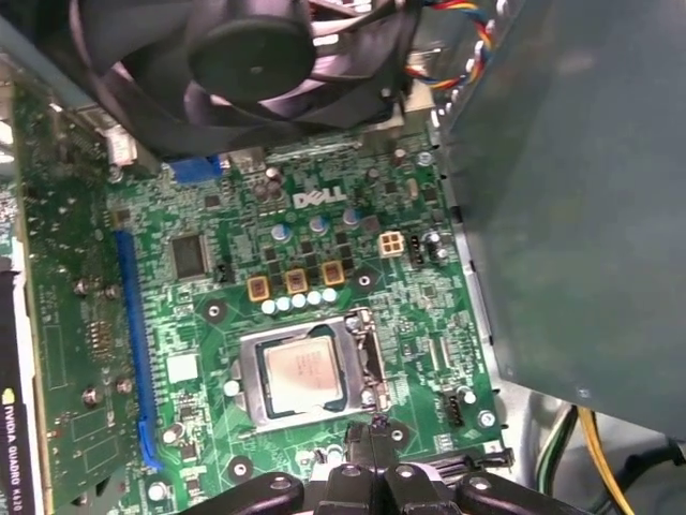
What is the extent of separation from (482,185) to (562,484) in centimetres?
15.4

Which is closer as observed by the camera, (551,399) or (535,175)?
(535,175)

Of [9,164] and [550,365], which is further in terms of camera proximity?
[9,164]

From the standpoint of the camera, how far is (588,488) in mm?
209

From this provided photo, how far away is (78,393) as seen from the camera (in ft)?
0.49

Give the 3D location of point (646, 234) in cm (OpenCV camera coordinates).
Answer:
(7.2, -0.7, 10.0)

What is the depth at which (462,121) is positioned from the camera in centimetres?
20.0

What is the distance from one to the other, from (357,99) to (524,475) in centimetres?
19.2

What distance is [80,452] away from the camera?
145 millimetres

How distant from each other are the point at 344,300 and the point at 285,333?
33mm

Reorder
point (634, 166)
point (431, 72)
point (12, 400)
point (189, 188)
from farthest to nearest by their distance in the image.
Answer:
point (189, 188) → point (431, 72) → point (12, 400) → point (634, 166)

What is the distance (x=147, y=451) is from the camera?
184 millimetres

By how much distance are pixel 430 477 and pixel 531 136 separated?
11.2 centimetres

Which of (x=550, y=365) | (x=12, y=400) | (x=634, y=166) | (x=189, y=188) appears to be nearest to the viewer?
(x=634, y=166)

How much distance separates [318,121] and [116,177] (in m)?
0.12

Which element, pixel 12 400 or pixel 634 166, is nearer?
pixel 634 166

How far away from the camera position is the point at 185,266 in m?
0.21

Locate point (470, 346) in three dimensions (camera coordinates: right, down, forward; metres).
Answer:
(0.063, 0.041, 0.209)

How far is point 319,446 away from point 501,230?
129 mm

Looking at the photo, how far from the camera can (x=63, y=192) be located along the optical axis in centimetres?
16.5

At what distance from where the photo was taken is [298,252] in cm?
21.4

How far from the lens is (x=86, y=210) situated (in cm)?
17.9

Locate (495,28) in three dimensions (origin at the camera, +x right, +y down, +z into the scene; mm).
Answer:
(54, -83, 148)
